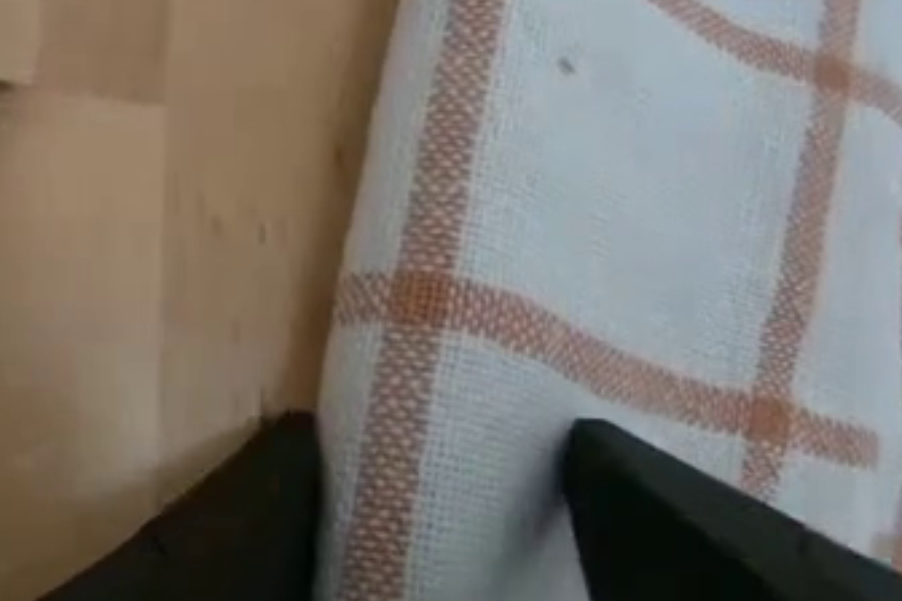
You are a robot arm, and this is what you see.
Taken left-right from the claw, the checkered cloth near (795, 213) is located 5 cm right.
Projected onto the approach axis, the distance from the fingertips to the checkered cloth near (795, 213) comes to 3 cm.
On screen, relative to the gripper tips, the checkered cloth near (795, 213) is higher.
